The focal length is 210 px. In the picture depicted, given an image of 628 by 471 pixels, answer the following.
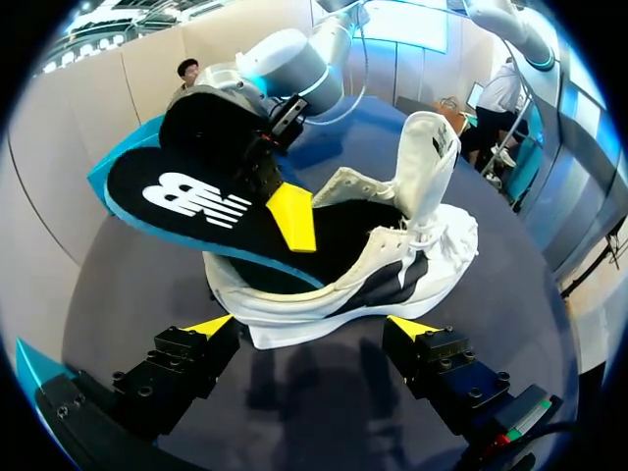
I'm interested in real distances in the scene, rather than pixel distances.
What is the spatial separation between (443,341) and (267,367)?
16.1cm

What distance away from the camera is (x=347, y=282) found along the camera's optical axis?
0.400 ft

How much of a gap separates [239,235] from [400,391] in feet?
0.620

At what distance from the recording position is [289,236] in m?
0.113

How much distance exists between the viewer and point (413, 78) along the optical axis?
4.644ft

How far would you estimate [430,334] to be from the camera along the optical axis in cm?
7.2

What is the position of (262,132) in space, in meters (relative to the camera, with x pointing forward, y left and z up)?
(0.147, 0.039, 0.086)

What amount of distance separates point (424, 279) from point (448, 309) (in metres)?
0.081

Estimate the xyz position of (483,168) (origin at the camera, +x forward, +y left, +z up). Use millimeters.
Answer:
(1517, -1789, 752)

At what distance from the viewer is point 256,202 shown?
0.414 feet

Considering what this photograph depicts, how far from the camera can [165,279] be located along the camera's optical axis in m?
0.233

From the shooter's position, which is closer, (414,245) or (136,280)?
(414,245)

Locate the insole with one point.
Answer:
(196, 202)

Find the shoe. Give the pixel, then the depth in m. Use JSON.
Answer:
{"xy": [384, 270], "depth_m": 0.130}

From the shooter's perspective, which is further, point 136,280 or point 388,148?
point 388,148

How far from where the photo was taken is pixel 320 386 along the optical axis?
0.503ft

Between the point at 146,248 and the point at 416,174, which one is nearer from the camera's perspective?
the point at 416,174

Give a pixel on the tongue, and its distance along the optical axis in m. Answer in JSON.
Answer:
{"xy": [429, 157], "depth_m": 0.124}

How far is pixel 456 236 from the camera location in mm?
156

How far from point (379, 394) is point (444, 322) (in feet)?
0.336
